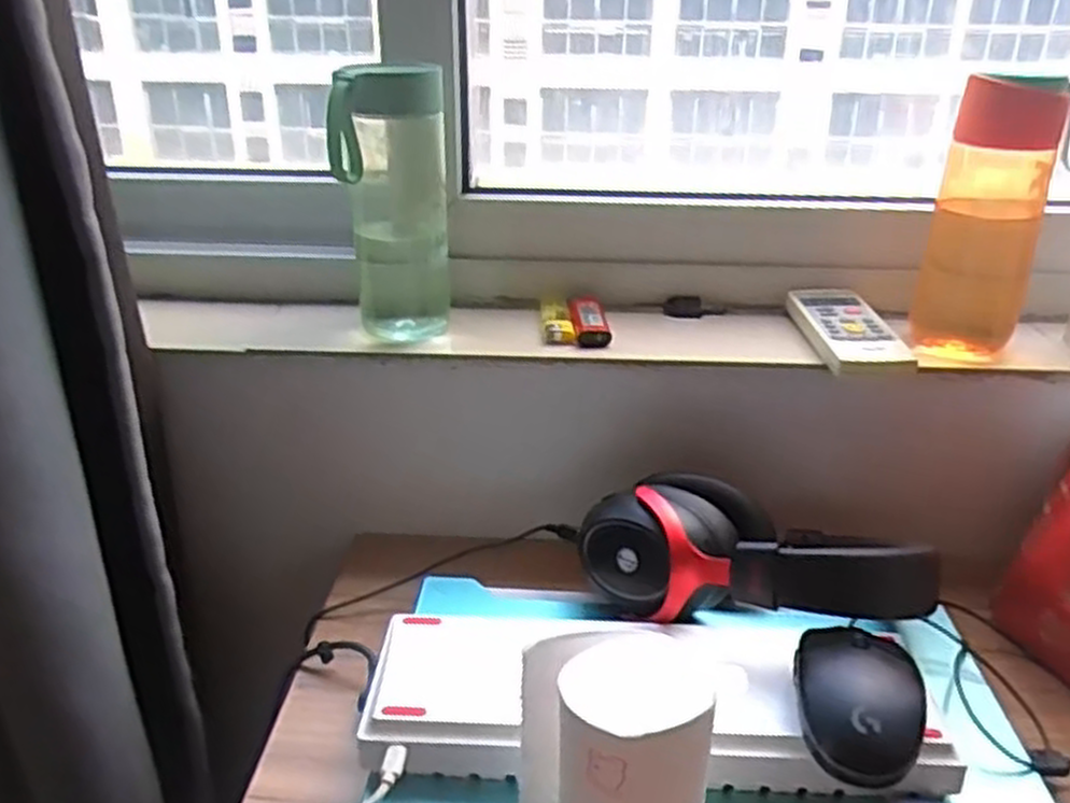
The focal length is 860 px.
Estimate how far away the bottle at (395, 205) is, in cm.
61.3
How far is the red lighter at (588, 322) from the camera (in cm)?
66.0
